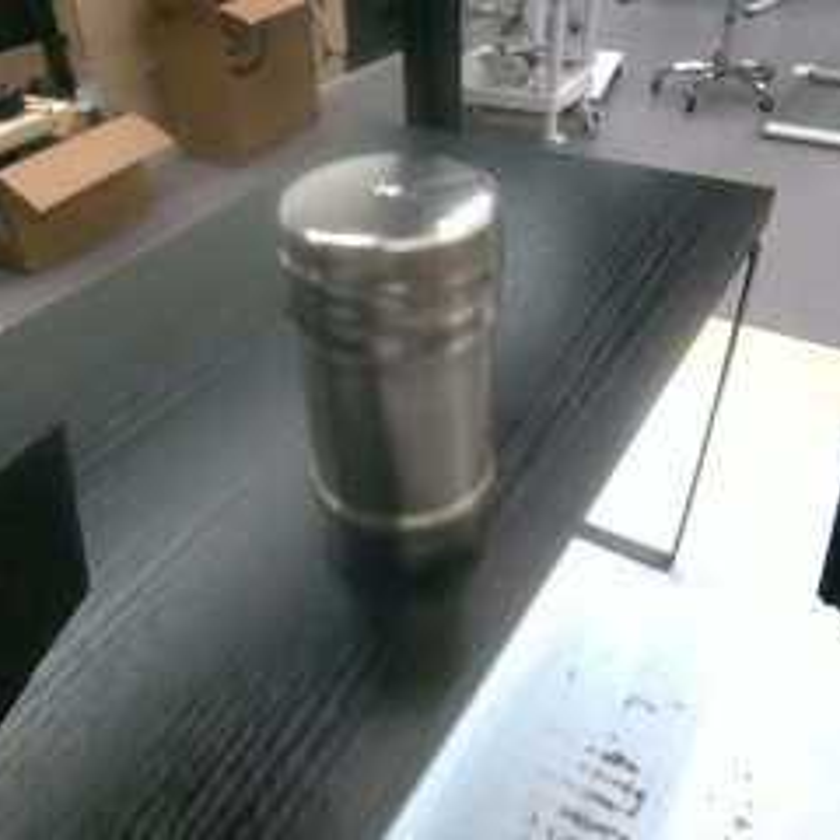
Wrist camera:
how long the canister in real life ~7.7 cm.
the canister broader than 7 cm No.
